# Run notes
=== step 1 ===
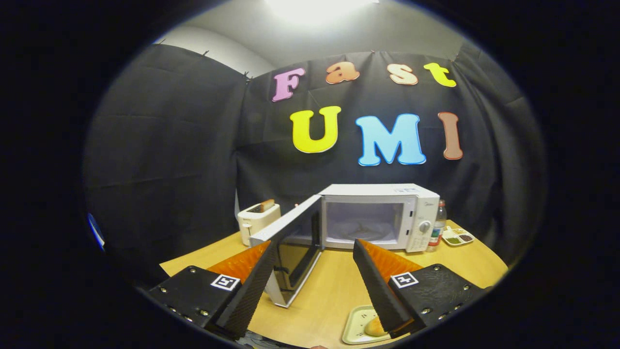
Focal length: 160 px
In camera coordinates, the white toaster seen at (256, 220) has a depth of 52 cm.
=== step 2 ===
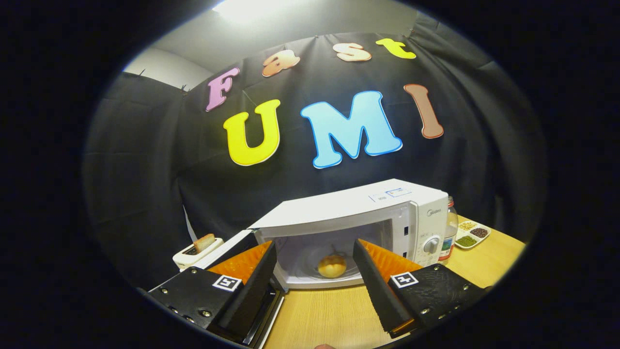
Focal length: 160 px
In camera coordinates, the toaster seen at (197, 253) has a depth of 30 cm.
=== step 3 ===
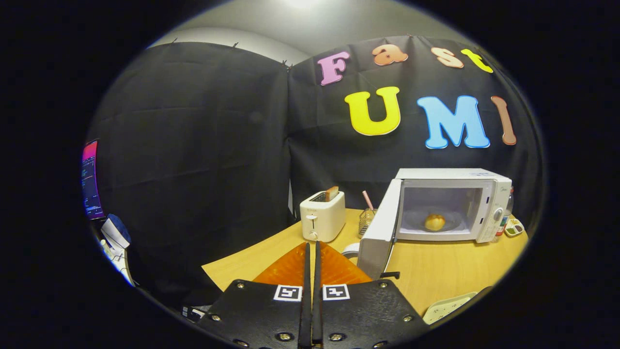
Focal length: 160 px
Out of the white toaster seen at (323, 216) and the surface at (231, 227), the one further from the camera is the surface at (231, 227).
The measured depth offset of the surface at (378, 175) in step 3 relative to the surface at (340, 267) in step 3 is 67 cm.
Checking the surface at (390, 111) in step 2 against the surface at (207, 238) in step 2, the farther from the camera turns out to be the surface at (390, 111) in step 2.
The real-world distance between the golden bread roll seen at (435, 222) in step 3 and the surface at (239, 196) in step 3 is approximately 88 cm.
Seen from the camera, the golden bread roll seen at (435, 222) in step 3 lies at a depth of 38 cm.
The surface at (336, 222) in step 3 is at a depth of 53 cm.
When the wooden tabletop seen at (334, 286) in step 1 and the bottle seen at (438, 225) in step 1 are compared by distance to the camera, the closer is the wooden tabletop.
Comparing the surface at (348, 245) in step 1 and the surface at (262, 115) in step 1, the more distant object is the surface at (262, 115) in step 1.
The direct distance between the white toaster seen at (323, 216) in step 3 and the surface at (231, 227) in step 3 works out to 56 cm.
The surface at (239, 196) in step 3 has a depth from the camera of 78 cm.
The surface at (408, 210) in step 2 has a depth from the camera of 22 cm.
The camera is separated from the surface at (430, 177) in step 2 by 52 cm.
